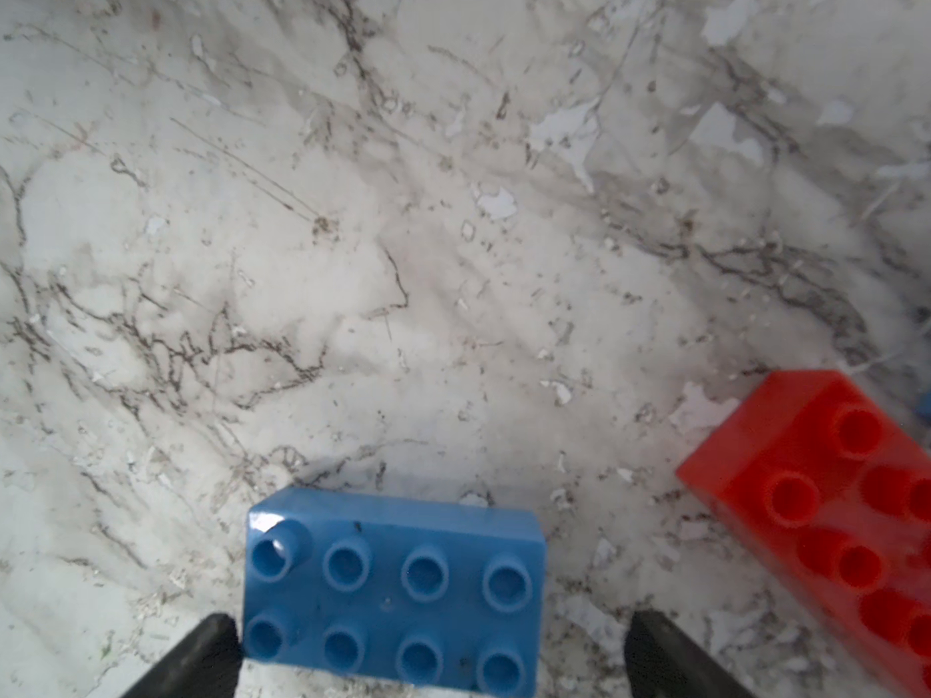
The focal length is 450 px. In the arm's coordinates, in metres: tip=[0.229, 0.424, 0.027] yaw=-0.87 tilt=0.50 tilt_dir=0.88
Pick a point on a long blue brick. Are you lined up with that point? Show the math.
Long blue brick: at (394, 592)
Spot straight below the gripper: (424, 644)
Gap right in the image: about -0.005 m
Gap up in the image: about 0.012 m
Image right, in the arm's axes = (cos(yaw), sin(yaw)) = (cos(-0.87), sin(-0.87)) = (0.645, -0.764)
Image up, in the arm's axes = (-sin(yaw), cos(yaw)) = (0.764, 0.645)
Move = gap right * image right + gap up * image up = -0.005 * (0.645, -0.764) + 0.012 * (0.764, 0.645) = (0.006, 0.012) m
New position = tip + move = (0.229, 0.424) + (0.006, 0.012) = (0.235, 0.436) m
Distance to move = sqrt(0.006^2 + 0.012^2) = 0.013 m
Lined up (within 0.02 m)? 0.013 < 0.02, so yes
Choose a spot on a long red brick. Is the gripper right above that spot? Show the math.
Long red brick: at (887, 552)
Spot straight below the gripper: (424, 644)
Gap right in the image: about 0.089 m
Gap up in the image: about 0.022 m
Image right, in the arm's axes = (cos(yaw), sin(yaw)) = (cos(-0.87), sin(-0.87)) = (0.645, -0.764)
Image up, in the arm's axes = (-sin(yaw), cos(yaw)) = (0.764, 0.645)
Move = gap right * image right + gap up * image up = 0.089 * (0.645, -0.764) + 0.022 * (0.764, 0.645) = (0.074, -0.054) m
New position = tip + move = (0.229, 0.424) + (0.074, -0.054) = (0.303, 0.370) m
Distance to move = sqrt(0.074^2 + (-0.054)^2) = 0.092 m
Lined up (within 0.02 m)? 0.092 >= 0.02, so no
